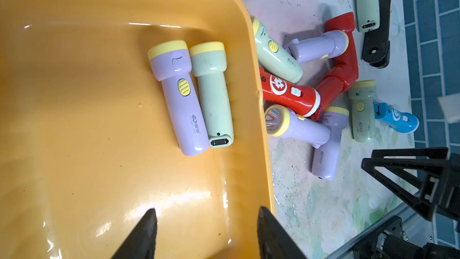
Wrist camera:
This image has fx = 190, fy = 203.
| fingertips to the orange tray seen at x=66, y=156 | 7 inches. |
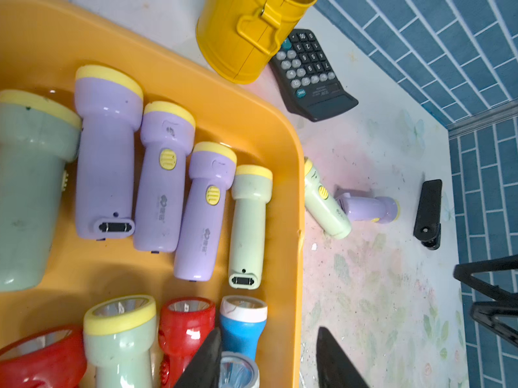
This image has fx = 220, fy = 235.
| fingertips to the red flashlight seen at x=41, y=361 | 6 inches. |
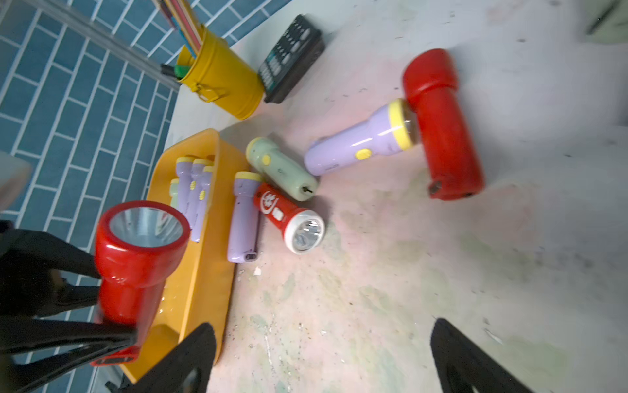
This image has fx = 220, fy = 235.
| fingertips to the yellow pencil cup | 16 inches. |
